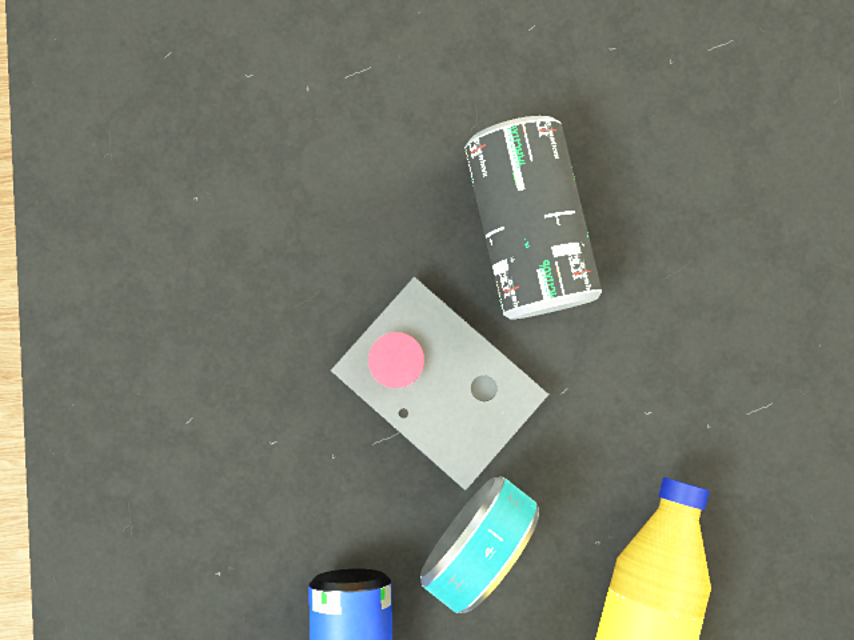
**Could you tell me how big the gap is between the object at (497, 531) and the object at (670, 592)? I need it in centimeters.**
6.2

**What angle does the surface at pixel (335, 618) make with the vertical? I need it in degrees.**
73

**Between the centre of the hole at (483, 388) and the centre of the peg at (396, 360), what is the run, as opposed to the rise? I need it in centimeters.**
6.1

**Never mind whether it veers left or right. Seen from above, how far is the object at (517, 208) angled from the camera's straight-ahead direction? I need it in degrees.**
18

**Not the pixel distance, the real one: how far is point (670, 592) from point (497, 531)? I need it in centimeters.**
11.7

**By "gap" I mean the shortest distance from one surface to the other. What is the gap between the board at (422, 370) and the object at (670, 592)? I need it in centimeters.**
9.1

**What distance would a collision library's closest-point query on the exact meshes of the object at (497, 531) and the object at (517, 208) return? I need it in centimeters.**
10.2

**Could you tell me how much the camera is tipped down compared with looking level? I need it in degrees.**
86

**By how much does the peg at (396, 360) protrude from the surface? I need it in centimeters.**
0.7

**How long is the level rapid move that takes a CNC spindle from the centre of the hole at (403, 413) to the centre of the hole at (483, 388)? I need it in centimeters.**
5.6

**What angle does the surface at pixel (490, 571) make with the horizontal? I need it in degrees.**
7

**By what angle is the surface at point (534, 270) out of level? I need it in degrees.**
20

